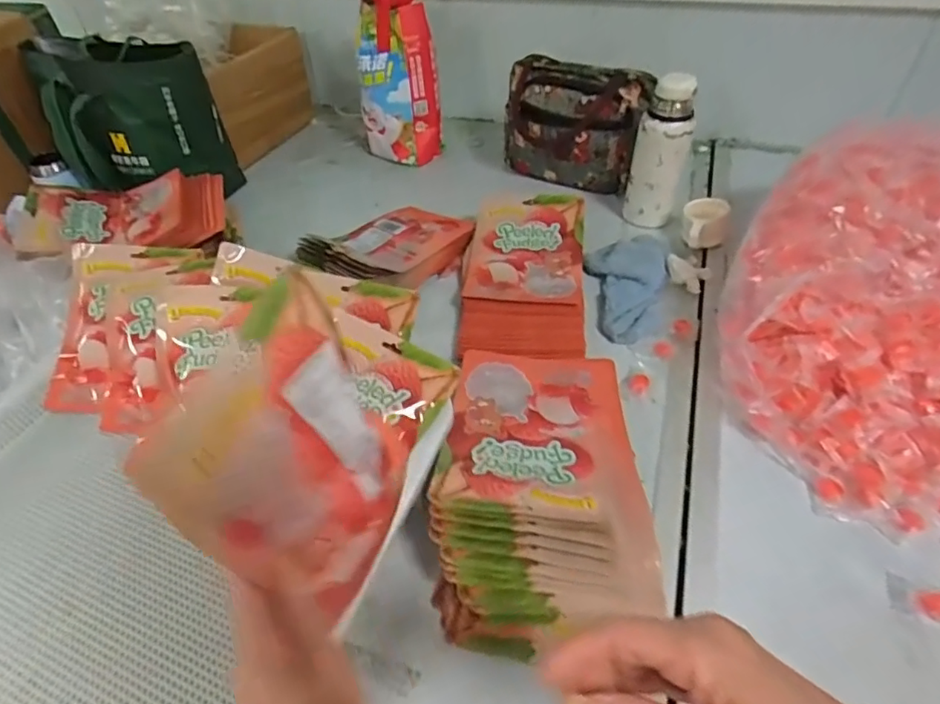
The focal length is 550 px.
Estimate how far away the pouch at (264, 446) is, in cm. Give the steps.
Endpoints: (329, 308), (162, 512)
Physical size ≈ 15.2 cm
Size in pixels = √((329 - 162)² + (512 - 308)²) = 264 px
Depth = focal length · physical size / size in pixels = 550 · 15.2 / 264 = 31.7 cm
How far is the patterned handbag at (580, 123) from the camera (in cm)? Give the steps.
Endpoints: (505, 114), (637, 135)
Physical size ≈ 23.4 cm
Size in pixels = √((637 - 505)² + (135 - 114)²) = 134 px
Depth = focal length · physical size / size in pixels = 550 · 23.4 / 134 = 96.0 cm
